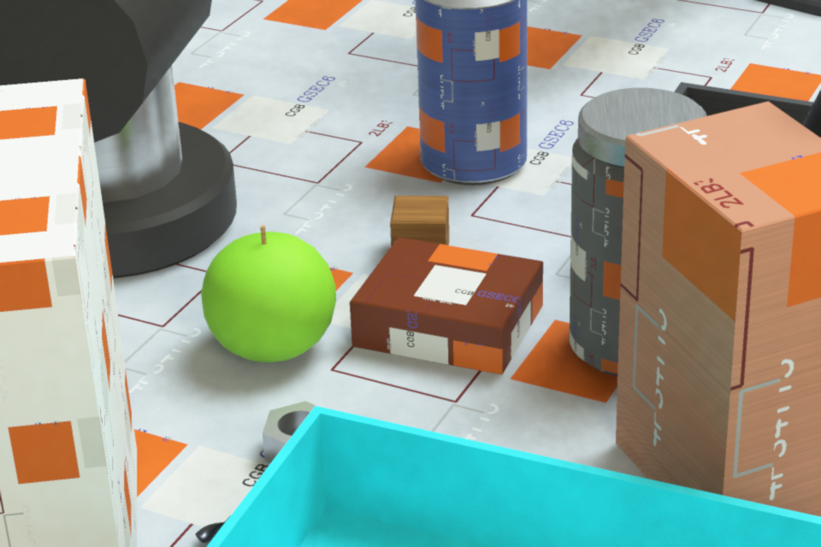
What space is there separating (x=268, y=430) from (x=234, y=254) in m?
0.103

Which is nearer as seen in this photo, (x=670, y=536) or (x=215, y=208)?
(x=670, y=536)

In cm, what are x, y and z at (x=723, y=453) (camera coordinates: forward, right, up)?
(77.8, 13.4, -7.7)

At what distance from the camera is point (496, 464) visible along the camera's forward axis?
787mm

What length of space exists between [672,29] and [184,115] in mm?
354

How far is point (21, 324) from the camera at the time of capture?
0.665 metres

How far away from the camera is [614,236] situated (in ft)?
2.882

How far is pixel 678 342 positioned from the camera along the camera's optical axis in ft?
2.597

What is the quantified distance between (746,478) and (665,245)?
107 millimetres

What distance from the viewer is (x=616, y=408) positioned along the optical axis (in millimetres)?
903

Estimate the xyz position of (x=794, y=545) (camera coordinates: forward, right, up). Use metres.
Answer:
(0.746, 0.157, -0.112)

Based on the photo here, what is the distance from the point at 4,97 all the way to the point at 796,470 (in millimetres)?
379

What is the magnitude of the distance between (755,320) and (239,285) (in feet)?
0.926

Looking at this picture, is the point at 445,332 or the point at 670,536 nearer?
the point at 670,536

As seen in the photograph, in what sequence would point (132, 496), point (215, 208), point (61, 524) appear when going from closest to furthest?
1. point (61, 524)
2. point (132, 496)
3. point (215, 208)

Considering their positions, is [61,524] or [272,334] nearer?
[61,524]

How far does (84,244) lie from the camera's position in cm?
69.8

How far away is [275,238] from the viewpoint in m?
0.932

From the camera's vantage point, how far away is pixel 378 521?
83.0 centimetres

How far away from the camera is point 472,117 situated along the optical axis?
3.529 ft

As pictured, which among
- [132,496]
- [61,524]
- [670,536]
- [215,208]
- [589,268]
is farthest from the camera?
[215,208]

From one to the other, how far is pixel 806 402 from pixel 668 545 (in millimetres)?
86

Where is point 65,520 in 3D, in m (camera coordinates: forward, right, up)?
(0.714, -0.136, -0.097)
